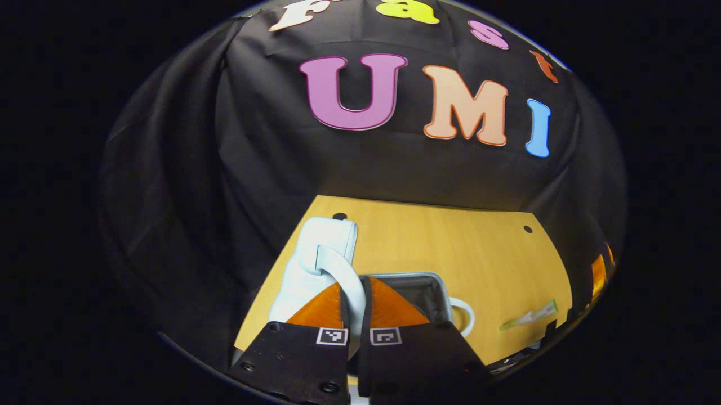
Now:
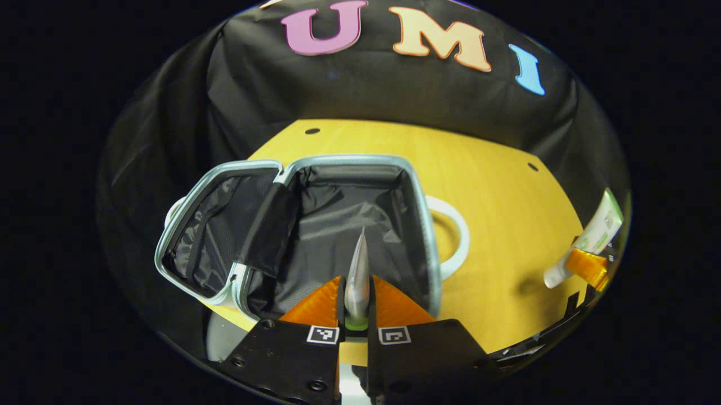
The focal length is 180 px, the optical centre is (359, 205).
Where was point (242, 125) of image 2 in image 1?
[260, 195]
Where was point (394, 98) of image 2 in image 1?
[415, 182]
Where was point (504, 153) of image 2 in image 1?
[501, 218]
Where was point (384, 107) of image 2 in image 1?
[405, 189]
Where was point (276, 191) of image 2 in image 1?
hidden
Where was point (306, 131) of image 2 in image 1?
[334, 216]
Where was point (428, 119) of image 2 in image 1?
[441, 198]
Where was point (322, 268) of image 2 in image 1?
hidden
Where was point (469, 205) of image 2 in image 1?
[474, 282]
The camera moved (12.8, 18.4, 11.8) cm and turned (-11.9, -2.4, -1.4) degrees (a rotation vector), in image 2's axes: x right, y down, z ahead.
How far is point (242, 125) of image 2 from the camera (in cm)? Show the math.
Same point in image 1: (260, 195)
Lens distortion: too large to triangulate
Depth ≈ 61.8 cm
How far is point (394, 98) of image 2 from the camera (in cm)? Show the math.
Same point in image 1: (415, 182)
Lens distortion: too large to triangulate
Depth ≈ 50.2 cm
